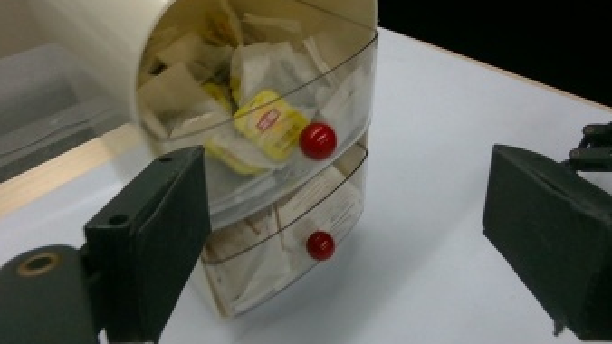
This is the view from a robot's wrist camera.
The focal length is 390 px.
Prompt: depth from camera for the small red knob at x=317, y=140
Tell me briefly.
Response: It's about 173 millimeters away.

Prompt: Teleop here, how wide is the small red knob at x=317, y=140 so I can set the jaws? Tell me briefly.
Response: 16 millimeters

